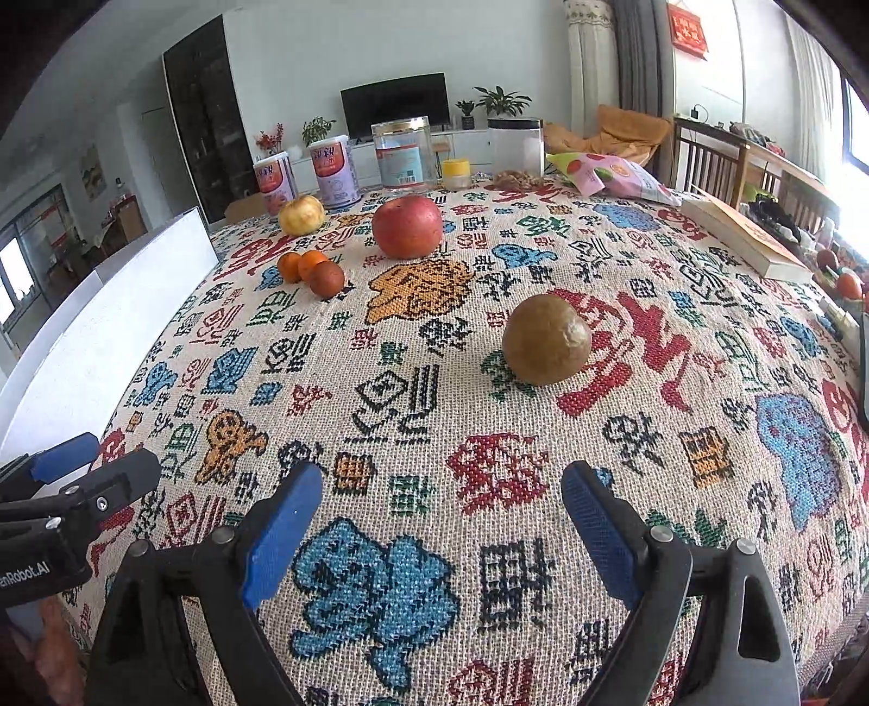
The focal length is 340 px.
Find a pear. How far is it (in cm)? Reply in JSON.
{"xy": [546, 339], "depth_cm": 15.4}
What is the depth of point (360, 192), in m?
0.522
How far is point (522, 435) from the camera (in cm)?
15.9
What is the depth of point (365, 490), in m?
0.147
